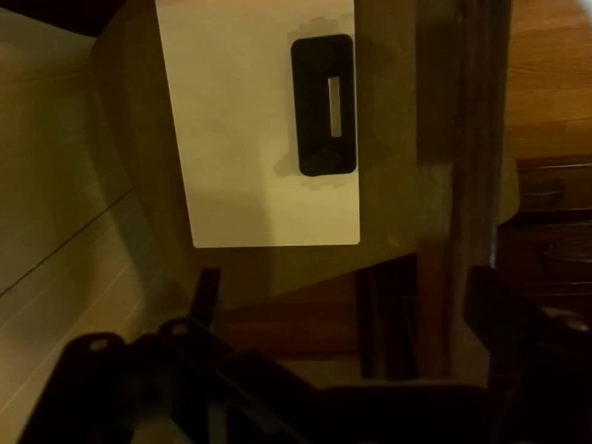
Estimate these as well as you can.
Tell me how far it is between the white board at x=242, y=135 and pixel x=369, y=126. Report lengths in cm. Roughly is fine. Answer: 13
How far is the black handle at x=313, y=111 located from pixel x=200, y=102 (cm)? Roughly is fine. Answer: 12
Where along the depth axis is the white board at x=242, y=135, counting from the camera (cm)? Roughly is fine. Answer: 49
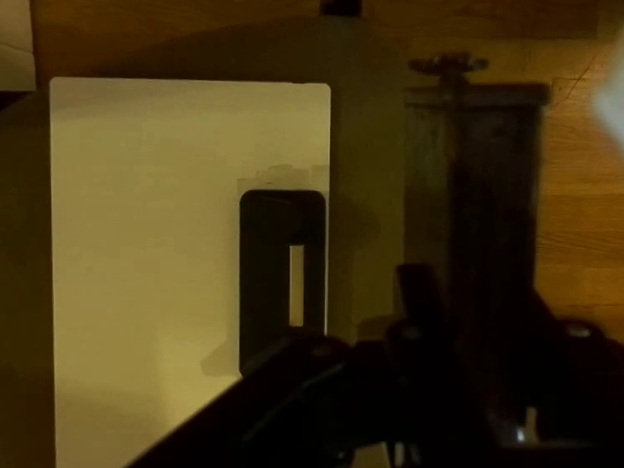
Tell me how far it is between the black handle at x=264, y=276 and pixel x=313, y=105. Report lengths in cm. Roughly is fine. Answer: 12
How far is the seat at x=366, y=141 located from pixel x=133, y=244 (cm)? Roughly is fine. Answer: 18
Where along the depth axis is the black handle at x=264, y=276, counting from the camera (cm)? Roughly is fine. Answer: 43
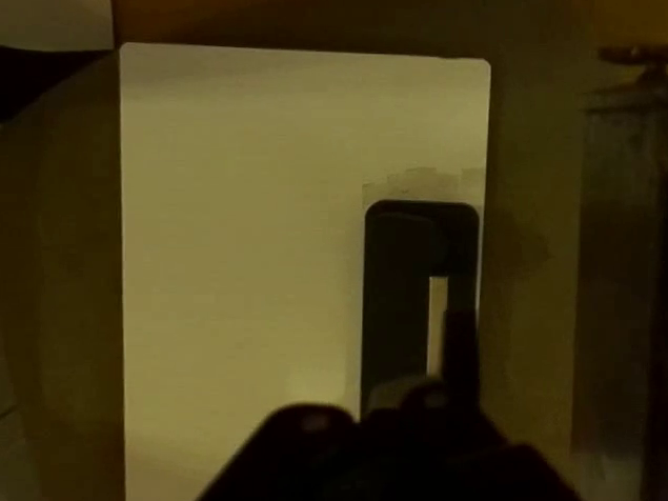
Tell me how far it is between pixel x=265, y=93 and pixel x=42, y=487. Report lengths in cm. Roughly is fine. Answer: 27
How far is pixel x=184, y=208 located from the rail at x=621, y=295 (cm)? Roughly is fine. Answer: 33
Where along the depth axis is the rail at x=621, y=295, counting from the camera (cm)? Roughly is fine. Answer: 14
